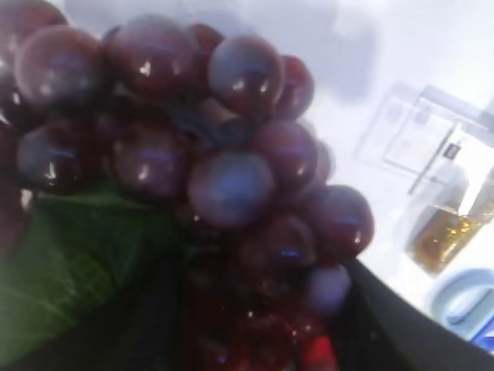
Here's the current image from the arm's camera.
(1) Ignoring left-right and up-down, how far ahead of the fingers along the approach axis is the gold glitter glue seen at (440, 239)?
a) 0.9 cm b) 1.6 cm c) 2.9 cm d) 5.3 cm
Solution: c
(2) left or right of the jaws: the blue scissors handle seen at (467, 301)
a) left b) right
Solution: b
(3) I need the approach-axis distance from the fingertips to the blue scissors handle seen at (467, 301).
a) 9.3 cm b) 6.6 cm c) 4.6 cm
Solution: c
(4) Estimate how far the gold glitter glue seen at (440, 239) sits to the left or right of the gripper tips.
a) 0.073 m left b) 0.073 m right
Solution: b
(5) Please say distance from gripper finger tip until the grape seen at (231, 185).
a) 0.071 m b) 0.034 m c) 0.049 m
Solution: c
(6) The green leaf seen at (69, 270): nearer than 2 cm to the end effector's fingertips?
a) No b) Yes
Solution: a
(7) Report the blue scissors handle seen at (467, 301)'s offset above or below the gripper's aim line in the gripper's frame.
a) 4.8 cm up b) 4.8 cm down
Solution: b
